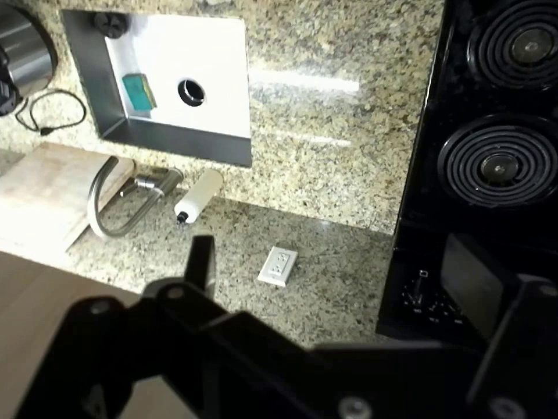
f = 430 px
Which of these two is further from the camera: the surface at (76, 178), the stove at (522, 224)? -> The surface at (76, 178) is further.
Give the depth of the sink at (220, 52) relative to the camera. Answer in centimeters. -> Close to 107.2 cm.
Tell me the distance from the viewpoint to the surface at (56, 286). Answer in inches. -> I'd estimate 37.9 in.
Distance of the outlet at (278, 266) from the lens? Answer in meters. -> The camera is 1.054 m from the outlet at (278, 266).
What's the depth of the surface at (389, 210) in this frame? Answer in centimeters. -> About 110.7 cm.
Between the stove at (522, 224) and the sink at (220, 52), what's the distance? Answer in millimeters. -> Estimated: 804 mm.
